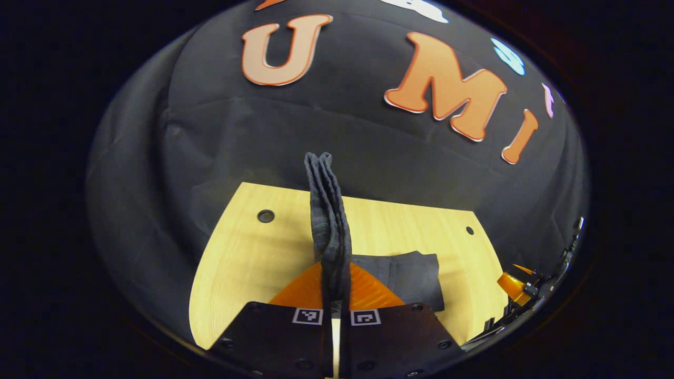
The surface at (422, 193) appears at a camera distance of 58.5 centimetres.
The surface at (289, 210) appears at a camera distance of 49.0 centimetres.
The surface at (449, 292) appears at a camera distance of 31.3 centimetres.
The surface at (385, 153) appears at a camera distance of 47.1 centimetres.
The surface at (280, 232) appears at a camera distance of 42.1 centimetres.
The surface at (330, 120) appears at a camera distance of 40.3 centimetres.
